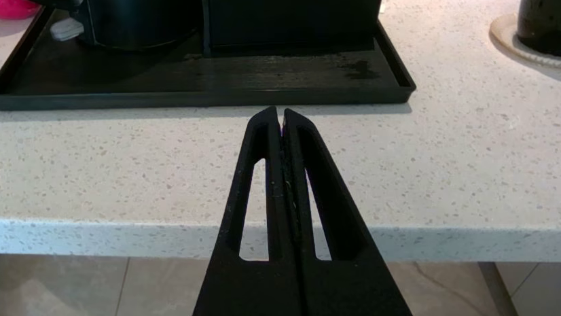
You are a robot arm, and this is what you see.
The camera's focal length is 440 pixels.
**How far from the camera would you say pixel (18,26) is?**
0.45 meters

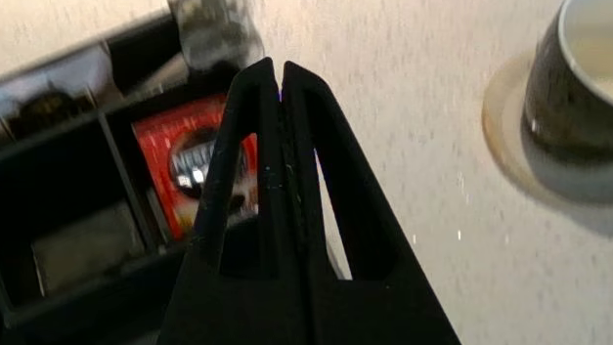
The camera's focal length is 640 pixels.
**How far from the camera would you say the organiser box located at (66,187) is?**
0.36 meters

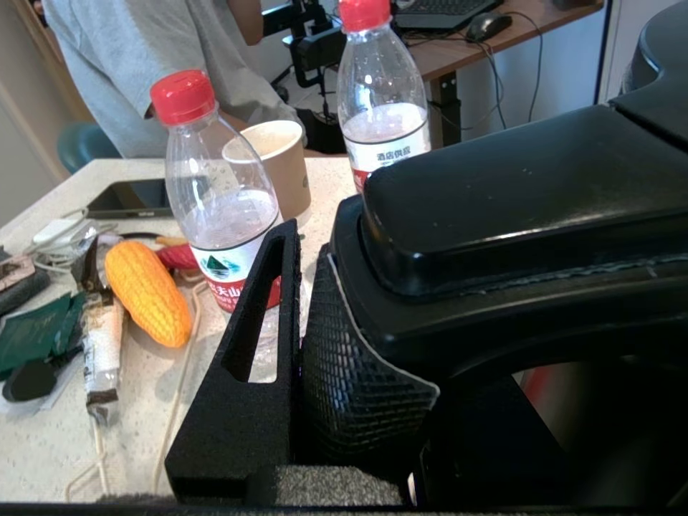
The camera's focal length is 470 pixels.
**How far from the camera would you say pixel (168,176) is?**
0.26 meters

